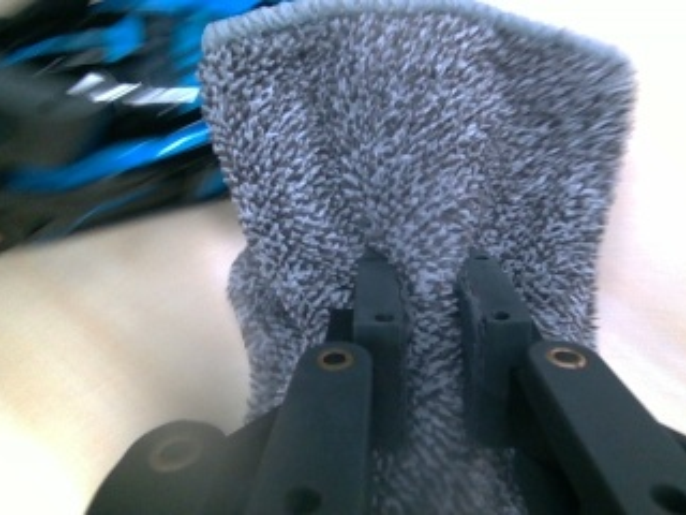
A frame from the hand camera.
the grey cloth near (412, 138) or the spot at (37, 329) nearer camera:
the grey cloth near (412, 138)
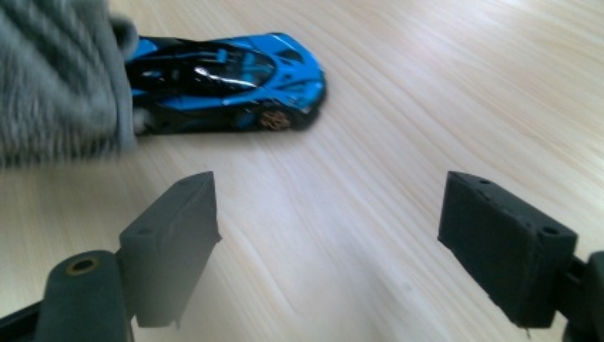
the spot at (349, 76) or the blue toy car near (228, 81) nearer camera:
the blue toy car near (228, 81)
